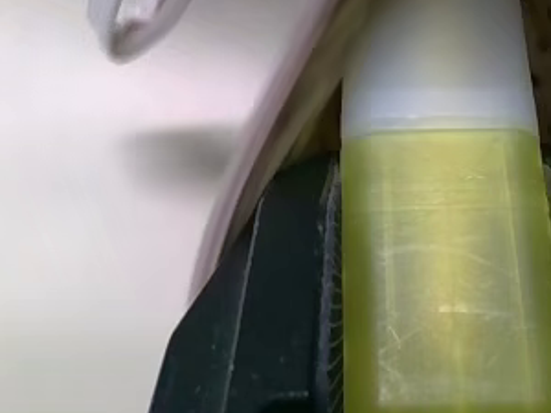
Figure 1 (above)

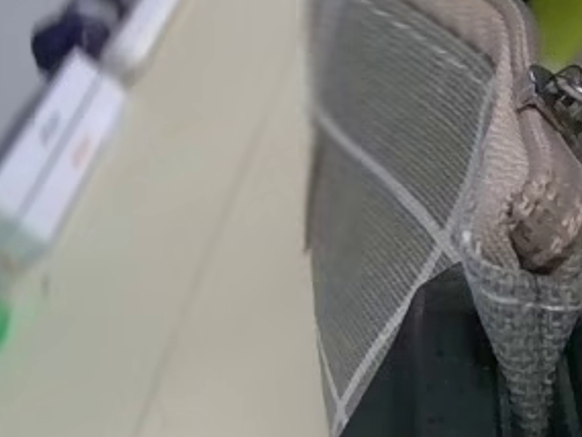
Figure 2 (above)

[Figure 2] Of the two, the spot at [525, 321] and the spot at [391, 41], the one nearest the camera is the spot at [525, 321].
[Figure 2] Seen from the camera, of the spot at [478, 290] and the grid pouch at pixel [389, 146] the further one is the grid pouch at pixel [389, 146].
